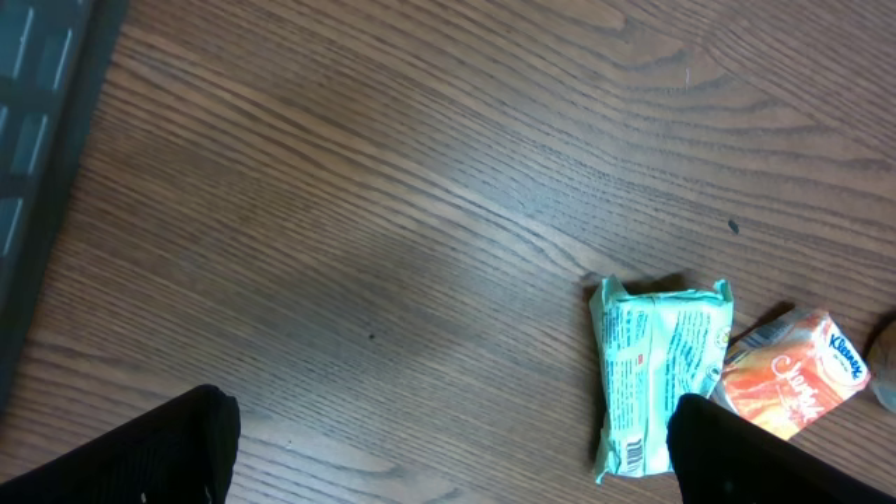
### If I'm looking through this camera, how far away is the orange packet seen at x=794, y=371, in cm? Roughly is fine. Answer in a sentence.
It's 25 cm away.

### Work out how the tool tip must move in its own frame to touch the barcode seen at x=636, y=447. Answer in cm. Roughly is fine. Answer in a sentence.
The fingertips will meet the barcode seen at x=636, y=447 after a gripper-frame move of 10 cm right, 14 cm down and 11 cm forward.

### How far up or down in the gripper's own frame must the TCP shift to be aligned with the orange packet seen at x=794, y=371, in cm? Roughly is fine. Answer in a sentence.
In the tool frame, the vertical correction needed to align with the orange packet seen at x=794, y=371 is 10 cm down.

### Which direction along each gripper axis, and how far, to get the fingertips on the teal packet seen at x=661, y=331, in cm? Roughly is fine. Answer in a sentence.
In the end effector's own frame, reaching the teal packet seen at x=661, y=331 takes a move of 11 cm right, 7 cm down and 13 cm forward.

